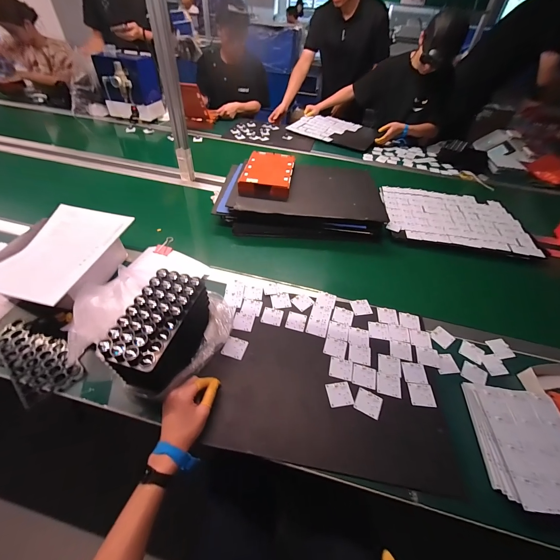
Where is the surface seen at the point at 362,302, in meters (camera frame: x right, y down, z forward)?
(0.211, 0.058, 0.686)

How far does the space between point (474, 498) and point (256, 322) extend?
0.485 meters

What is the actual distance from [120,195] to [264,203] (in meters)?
0.945

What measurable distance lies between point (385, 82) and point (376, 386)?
157.3 cm

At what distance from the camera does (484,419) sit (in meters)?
0.477

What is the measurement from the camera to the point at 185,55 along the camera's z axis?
2045 mm

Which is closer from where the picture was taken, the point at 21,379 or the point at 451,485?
the point at 451,485

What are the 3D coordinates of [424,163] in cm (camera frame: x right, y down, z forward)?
(71.2, -57.7, 132.4)

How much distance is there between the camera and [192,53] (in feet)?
6.690

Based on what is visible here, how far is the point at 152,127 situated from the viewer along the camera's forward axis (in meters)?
1.384

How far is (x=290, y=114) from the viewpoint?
7.573 ft

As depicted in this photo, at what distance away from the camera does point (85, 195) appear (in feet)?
4.190

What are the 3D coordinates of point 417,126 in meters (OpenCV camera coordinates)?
(0.758, -0.843, 1.476)

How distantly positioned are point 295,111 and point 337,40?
867 millimetres

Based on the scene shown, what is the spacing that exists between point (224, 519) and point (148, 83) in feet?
5.565

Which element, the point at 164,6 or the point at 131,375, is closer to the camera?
the point at 131,375

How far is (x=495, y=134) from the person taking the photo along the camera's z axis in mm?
1808

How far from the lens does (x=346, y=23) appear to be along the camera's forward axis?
4.542 ft

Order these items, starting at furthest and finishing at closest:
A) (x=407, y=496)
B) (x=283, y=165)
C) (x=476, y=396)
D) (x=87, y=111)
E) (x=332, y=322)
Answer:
(x=87, y=111) > (x=283, y=165) > (x=332, y=322) > (x=476, y=396) > (x=407, y=496)

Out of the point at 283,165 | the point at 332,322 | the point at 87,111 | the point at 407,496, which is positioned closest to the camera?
the point at 407,496

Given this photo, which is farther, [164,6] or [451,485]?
[164,6]

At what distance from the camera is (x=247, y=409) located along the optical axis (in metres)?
0.507

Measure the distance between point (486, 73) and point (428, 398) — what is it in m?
1.820
